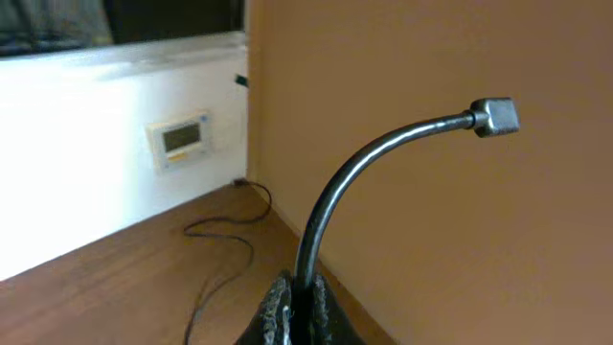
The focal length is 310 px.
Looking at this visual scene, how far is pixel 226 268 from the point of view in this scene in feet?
2.284

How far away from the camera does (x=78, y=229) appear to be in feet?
2.091

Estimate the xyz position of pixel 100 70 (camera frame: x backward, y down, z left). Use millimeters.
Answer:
(-486, -160, 321)

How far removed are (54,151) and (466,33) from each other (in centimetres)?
63.0

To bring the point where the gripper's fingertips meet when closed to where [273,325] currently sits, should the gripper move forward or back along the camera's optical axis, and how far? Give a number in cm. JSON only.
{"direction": "back", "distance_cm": 3.3}

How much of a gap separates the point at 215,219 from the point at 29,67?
0.473 metres

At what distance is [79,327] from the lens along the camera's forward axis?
56.1cm

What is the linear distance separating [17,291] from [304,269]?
76.4 centimetres

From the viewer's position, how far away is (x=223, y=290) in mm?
658

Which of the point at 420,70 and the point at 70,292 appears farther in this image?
the point at 70,292

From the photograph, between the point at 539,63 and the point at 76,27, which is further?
the point at 76,27

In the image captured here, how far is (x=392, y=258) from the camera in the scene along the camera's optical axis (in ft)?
1.875

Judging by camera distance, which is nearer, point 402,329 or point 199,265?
point 402,329

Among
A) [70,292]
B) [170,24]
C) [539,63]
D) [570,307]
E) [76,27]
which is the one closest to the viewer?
[539,63]

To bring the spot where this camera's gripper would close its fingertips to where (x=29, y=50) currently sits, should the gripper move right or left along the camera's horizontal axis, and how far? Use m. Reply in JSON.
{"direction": "left", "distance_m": 0.383}

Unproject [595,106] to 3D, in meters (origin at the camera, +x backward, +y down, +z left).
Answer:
(-0.286, -0.060, -0.270)

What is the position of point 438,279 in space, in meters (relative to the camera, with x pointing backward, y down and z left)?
(-0.505, 0.176, -0.220)

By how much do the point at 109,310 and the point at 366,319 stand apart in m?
0.517

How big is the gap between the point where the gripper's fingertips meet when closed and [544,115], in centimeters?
34.6

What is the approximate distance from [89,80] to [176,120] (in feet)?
0.556

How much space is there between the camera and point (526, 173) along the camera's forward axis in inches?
13.72

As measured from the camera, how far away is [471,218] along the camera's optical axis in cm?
42.1

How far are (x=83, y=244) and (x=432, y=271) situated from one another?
0.711m

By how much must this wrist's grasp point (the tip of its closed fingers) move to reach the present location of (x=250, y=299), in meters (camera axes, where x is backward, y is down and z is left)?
(-0.561, 0.235, 0.112)

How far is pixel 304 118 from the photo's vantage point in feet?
2.069

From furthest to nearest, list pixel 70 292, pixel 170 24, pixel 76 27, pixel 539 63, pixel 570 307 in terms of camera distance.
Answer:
1. pixel 70 292
2. pixel 170 24
3. pixel 76 27
4. pixel 570 307
5. pixel 539 63

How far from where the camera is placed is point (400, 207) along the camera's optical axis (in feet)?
1.691
